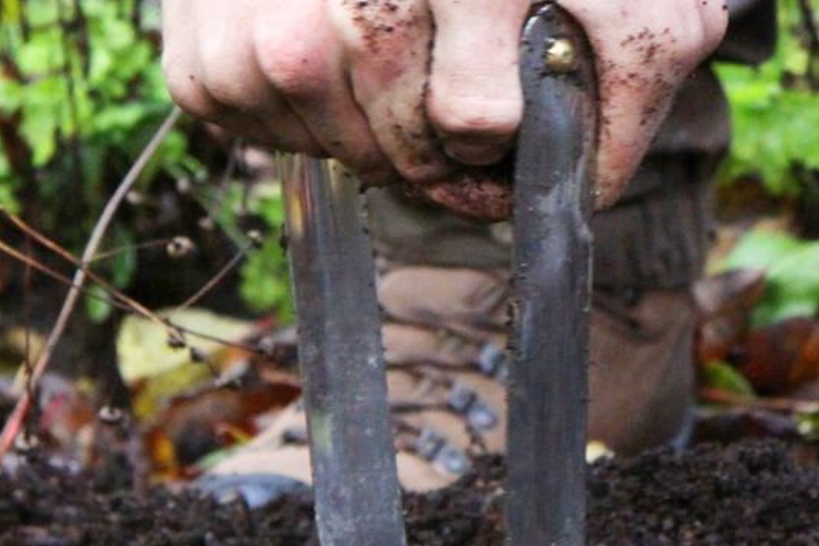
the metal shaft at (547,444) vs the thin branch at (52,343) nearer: metal shaft
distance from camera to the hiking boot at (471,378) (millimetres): 1282
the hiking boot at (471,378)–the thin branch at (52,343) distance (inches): 9.0
